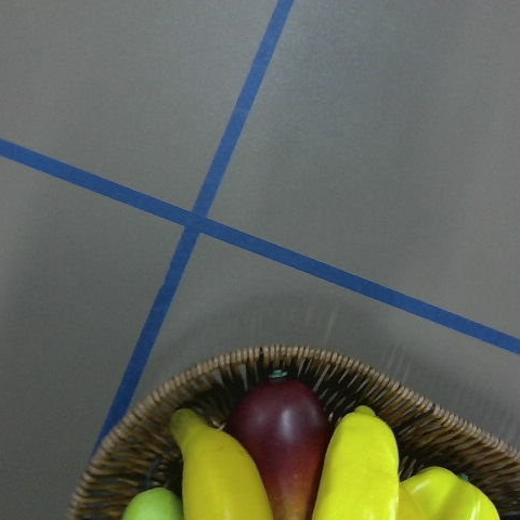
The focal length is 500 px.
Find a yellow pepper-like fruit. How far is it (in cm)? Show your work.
Location: (359, 482)
Endpoints: (324, 463), (398, 463)
Size in the image = 398 - 324 = 74 px
Physical size: about 3.5 cm
Depth = focal length * physical size / size in the image = 500 * 3.5 / 74 = 23.6 cm
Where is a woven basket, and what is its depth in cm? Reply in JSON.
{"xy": [138, 459], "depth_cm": 28.3}
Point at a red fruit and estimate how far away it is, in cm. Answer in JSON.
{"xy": [280, 423], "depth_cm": 26.3}
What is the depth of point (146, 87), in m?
0.32
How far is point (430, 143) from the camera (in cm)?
34.2
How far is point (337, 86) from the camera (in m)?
0.34
